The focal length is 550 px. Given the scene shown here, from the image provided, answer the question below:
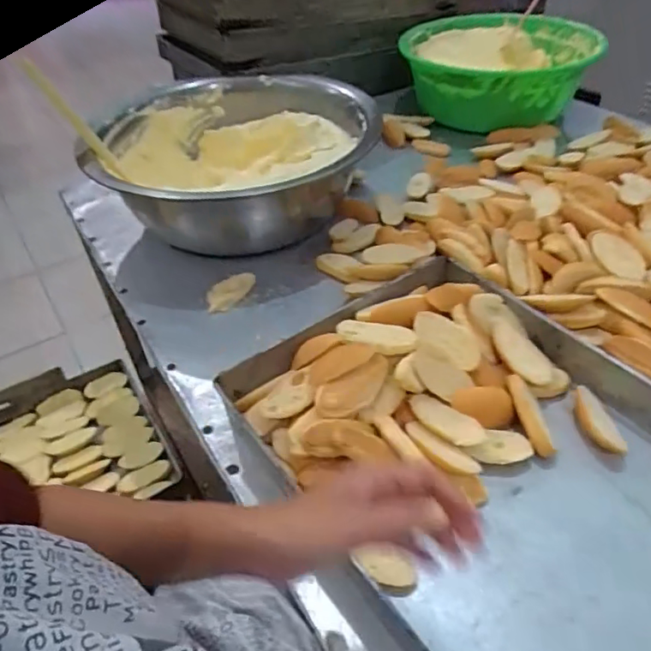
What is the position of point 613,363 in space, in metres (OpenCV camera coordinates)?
(0.309, 0.041, 0.591)

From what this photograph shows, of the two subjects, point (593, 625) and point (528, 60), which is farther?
point (528, 60)

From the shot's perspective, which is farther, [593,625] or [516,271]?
[516,271]

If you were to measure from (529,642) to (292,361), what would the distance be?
1.158 ft

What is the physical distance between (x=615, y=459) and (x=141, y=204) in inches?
29.80

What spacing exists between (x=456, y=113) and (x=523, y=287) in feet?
2.068

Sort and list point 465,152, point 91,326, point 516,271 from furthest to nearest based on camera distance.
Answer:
1. point 91,326
2. point 465,152
3. point 516,271

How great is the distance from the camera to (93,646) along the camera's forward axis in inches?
8.95

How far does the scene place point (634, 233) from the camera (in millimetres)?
773

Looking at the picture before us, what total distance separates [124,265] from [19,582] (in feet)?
2.376

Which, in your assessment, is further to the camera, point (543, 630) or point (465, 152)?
point (465, 152)

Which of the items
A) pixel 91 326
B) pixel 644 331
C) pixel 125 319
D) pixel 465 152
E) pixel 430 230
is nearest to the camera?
pixel 644 331

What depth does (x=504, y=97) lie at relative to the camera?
42.26 inches

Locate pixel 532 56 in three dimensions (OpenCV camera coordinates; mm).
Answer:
(459, -596, 1222)

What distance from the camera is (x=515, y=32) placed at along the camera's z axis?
1225 mm

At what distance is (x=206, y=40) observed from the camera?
3.742 feet

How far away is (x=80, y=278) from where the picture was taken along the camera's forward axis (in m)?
1.856

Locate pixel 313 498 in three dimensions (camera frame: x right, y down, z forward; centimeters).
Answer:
(-0.8, 10.8, 34.3)

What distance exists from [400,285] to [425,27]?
866 millimetres

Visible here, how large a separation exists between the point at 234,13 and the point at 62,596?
1095 mm

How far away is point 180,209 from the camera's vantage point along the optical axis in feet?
2.797

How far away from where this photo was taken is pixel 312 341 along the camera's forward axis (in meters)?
0.631

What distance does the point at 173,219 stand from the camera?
0.871 m
